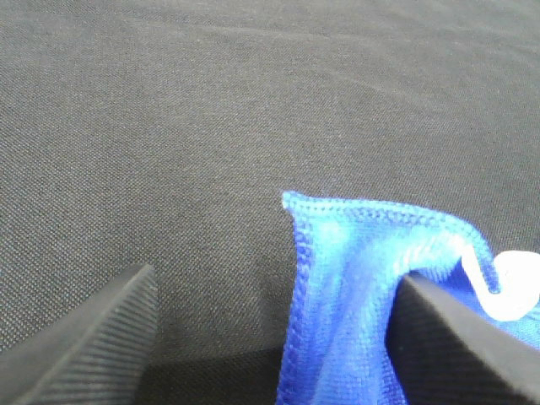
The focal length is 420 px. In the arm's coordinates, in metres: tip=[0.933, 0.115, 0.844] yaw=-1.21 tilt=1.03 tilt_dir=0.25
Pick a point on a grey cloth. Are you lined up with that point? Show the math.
Grey cloth: pixel (162, 120)
Spot straight below the gripper: (221, 379)
Error right in the picture ≈ -0.054 m
Error up in the picture ≈ 0.168 m
Picture right, in the arm's axes = (cos(yaw), sin(yaw)) = (cos(-1.21), sin(-1.21)) = (0.353, -0.936)
Picture up, in the arm's axes = (-sin(yaw), cos(yaw)) = (0.936, 0.353)
Move = error right × picture right + error up × picture up = -0.054 × (0.353, -0.936) + 0.168 × (0.936, 0.353) = (0.138, 0.110) m
New position = tip + move = (0.933, 0.115) + (0.138, 0.110) = (1.071, 0.225) m
Length of the move = √(0.138² + 0.110²) = 0.176 m
Lined up (within 0.02 m)? 0.176 ≥ 0.02, so no
